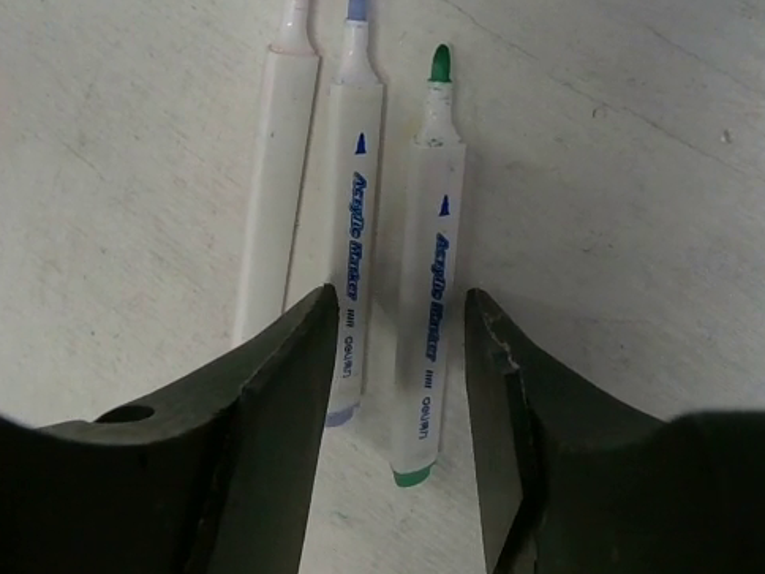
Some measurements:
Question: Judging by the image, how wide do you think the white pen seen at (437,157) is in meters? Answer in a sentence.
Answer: In reality, the white pen seen at (437,157) is 0.012 metres wide.

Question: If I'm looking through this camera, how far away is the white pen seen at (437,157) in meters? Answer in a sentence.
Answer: Relative to the camera, the white pen seen at (437,157) sits at a depth of 0.134 metres.

